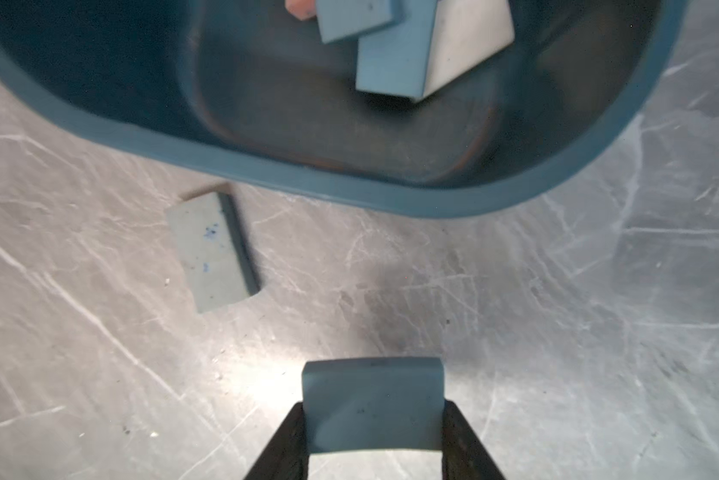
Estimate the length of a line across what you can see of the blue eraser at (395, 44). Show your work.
True size ≈ 2.4 cm
Edge pixels: (359, 40), (429, 49)
Size in pixels = √((429 - 359)² + (49 - 40)²) = 71 px
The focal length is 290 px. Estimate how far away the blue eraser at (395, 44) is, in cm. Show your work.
Depth = focal length · true size / size in pixels = 290 · 2.4 / 71 = 9.8 cm
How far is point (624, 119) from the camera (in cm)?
5.9
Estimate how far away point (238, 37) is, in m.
0.122
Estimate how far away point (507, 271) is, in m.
0.128
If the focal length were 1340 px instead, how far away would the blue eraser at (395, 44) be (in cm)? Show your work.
Depth = focal length · true size / size in pixels = 1340 · 2.4 / 71 = 45.3 cm
